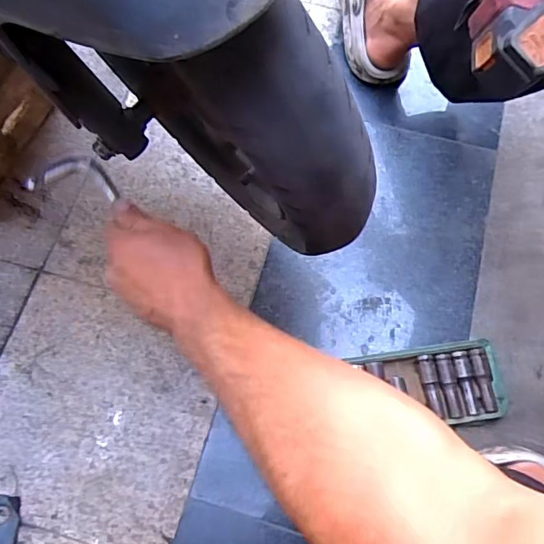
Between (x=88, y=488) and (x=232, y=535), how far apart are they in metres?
0.19

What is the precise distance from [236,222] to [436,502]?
55.1 cm

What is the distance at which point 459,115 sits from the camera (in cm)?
78.6

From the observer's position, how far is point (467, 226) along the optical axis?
0.72 m

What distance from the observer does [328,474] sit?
238mm

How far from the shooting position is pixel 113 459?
60.8cm

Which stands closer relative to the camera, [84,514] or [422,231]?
[84,514]

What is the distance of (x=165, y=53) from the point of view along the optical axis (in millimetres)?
223

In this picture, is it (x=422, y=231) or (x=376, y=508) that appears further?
(x=422, y=231)

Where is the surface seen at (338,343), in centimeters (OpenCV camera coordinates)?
(9.0, 9.7, 65.9)

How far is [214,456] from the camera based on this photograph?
23.90 inches

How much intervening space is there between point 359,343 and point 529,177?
1.252ft

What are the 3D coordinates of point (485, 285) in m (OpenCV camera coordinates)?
(0.304, 0.019, 0.691)

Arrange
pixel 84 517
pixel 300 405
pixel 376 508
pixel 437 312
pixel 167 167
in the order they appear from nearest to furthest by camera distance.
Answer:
pixel 376 508 → pixel 300 405 → pixel 84 517 → pixel 437 312 → pixel 167 167

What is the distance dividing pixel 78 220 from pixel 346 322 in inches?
16.38

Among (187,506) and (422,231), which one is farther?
(422,231)

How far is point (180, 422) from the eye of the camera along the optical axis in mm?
623

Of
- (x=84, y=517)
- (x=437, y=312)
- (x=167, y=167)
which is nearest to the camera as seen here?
(x=84, y=517)

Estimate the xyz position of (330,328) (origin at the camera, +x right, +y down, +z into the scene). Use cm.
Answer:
(8.1, 7.7, 66.6)

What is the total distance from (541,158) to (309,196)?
0.60 metres

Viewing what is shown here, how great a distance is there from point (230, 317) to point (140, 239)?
0.11 m

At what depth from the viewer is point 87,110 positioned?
41.4 centimetres

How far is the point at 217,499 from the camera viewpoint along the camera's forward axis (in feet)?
1.95
